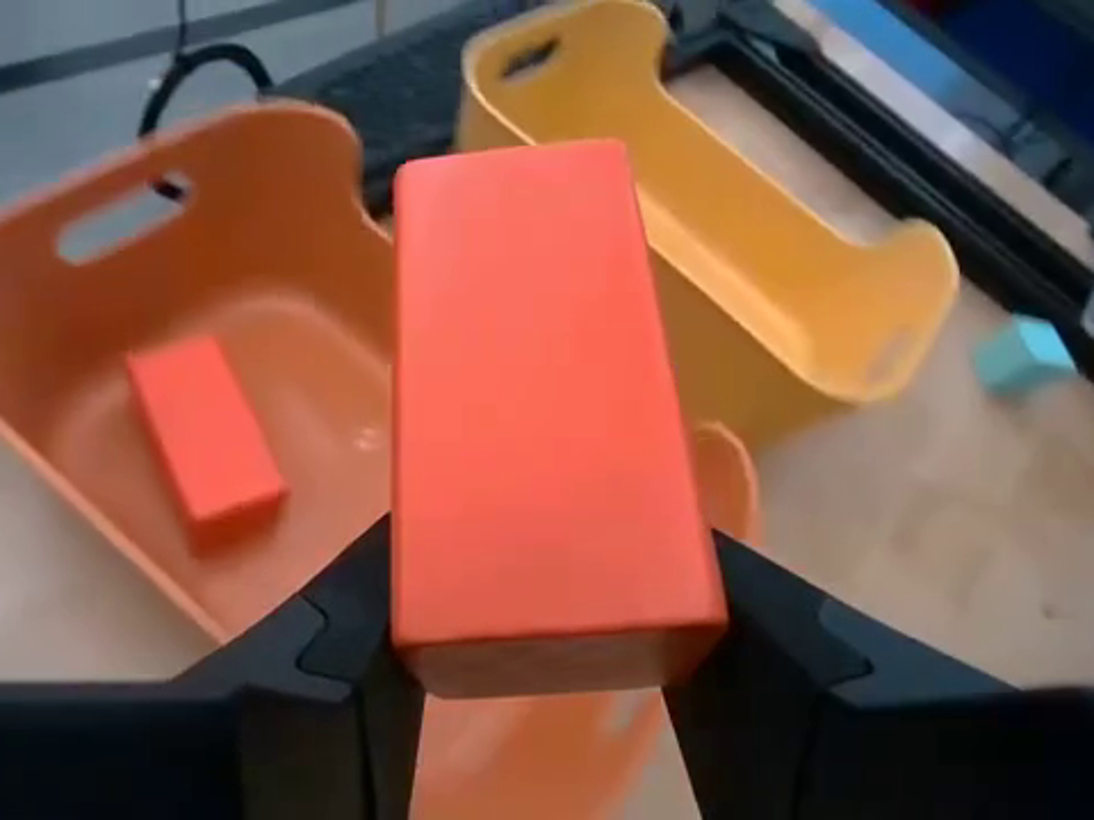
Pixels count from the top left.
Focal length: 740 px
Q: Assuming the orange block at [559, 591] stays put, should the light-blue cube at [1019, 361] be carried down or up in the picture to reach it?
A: down
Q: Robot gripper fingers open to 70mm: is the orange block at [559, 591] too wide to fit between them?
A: Nope
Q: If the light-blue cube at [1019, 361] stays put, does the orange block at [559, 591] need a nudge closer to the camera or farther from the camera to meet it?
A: farther
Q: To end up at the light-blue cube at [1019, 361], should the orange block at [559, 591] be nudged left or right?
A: right
